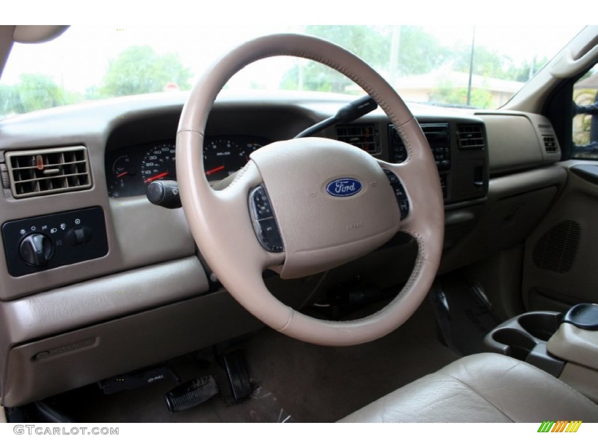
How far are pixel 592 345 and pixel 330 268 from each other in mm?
692

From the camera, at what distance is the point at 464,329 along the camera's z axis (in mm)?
2184

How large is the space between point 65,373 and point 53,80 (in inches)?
29.6

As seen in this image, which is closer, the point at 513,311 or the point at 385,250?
the point at 385,250

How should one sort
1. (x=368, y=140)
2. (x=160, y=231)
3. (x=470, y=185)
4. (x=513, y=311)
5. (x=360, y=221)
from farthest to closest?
(x=513, y=311) > (x=470, y=185) > (x=368, y=140) > (x=160, y=231) > (x=360, y=221)

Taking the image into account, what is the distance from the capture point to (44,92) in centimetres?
125

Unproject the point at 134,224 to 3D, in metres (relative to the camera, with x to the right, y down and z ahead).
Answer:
(-0.40, 0.00, 1.18)

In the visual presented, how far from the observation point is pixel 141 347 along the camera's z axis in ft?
4.13

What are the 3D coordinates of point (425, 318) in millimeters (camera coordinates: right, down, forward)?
(561, 418, 2162)

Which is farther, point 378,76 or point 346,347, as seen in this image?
point 346,347

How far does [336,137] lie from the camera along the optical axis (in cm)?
139

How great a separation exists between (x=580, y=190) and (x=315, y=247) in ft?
5.90

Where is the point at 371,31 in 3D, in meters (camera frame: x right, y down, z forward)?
(0.22, -0.58, 1.48)

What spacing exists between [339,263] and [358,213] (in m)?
0.11

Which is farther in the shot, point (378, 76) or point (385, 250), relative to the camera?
point (385, 250)

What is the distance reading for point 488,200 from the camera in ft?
6.42

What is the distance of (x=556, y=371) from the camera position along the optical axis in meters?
1.26

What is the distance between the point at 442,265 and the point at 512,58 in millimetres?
1038

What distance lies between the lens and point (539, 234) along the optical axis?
2.35m

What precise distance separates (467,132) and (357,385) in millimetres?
1060

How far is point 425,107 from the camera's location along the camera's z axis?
1978 millimetres

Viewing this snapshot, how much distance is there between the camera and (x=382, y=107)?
3.71 feet

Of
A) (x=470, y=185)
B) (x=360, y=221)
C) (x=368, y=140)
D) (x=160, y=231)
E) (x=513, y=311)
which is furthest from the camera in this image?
(x=513, y=311)
